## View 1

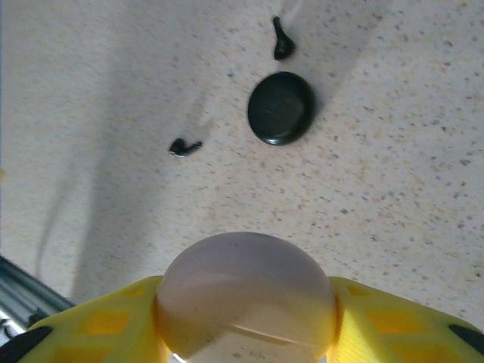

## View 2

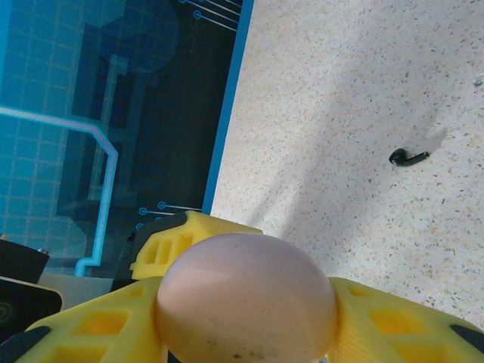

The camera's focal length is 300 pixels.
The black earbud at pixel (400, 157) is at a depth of 26.3 centimetres.
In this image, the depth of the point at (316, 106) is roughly 38.7 centimetres.
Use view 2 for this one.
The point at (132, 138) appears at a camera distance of 62.8 centimetres.
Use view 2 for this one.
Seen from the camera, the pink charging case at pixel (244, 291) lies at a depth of 7.0 centimetres.
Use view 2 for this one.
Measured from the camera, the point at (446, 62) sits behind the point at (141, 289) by 16.5 centimetres.
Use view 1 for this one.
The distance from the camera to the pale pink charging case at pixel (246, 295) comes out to 7.2 centimetres.
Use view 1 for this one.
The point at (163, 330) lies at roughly 7.6 centimetres from the camera.
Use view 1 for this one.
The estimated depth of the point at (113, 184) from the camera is 32.5 centimetres.
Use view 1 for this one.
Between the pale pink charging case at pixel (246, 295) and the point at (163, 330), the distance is 2.5 centimetres.
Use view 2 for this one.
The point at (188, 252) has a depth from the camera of 7.9 centimetres.
